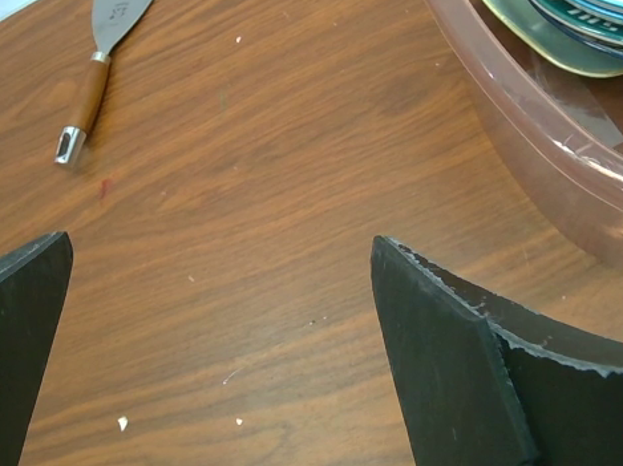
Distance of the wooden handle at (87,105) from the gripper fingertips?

About 367 mm straight-line.

